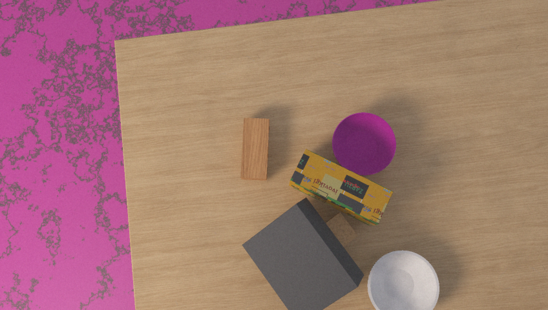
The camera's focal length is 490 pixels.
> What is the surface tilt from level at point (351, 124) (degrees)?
51
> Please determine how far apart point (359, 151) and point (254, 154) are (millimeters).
165
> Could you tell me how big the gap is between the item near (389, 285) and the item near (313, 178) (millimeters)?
46
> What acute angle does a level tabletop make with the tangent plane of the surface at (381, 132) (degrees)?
53
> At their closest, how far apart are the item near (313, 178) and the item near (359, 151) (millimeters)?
4
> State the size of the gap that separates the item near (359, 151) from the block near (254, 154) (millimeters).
97
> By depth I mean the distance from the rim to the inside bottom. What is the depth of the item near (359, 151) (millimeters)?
33
